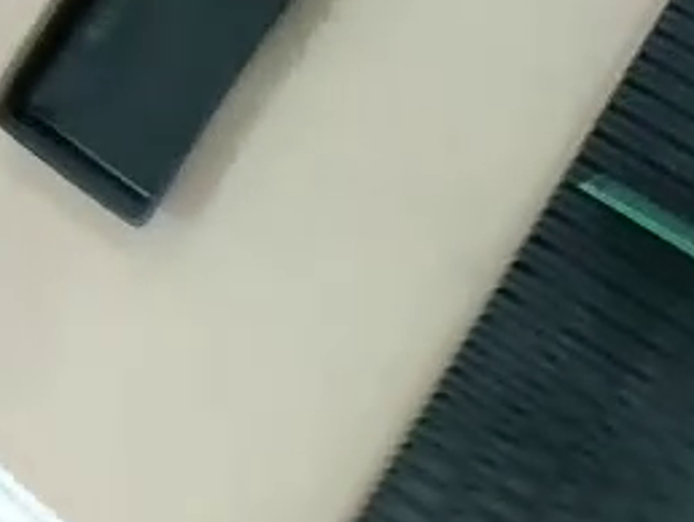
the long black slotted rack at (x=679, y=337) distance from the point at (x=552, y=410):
7 cm
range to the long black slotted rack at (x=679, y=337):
46 cm
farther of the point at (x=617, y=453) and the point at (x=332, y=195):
the point at (x=332, y=195)
